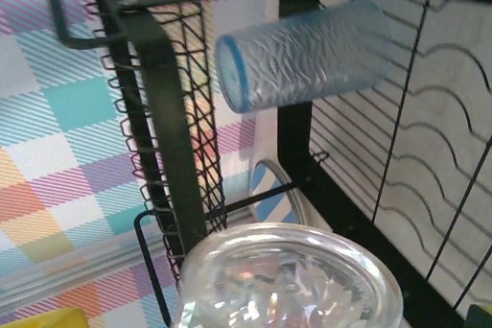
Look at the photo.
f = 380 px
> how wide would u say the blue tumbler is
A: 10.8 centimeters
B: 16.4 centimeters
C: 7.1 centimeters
C
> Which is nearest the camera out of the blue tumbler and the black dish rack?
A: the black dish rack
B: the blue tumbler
B
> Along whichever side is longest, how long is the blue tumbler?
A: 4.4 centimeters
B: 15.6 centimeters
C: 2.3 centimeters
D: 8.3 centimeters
B
